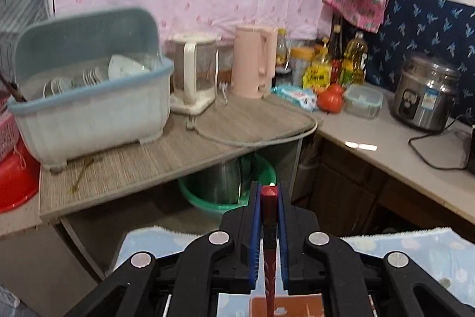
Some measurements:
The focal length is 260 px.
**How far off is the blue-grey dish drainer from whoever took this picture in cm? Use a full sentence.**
The distance between the camera and the blue-grey dish drainer comes out to 42.8cm.

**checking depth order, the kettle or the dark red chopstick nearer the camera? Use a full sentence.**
Of the kettle and the dark red chopstick, the one in front from the camera's view is the dark red chopstick.

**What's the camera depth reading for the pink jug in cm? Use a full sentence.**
The distance from the camera to the pink jug is 84.0cm.

